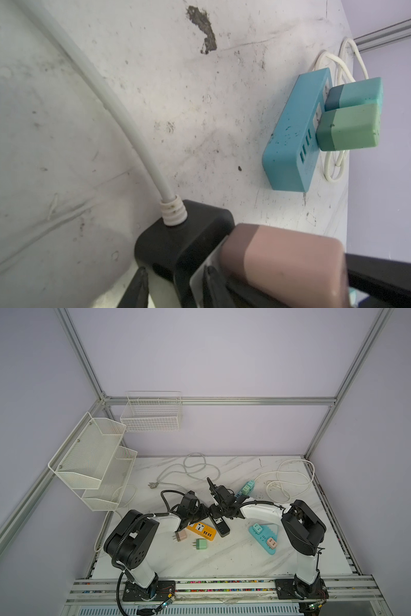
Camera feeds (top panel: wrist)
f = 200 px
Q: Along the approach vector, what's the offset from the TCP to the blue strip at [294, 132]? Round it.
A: about 0.13 meters
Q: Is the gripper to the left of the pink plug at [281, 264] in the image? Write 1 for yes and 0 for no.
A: 1
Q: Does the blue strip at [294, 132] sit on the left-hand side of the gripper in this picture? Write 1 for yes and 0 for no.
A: 0
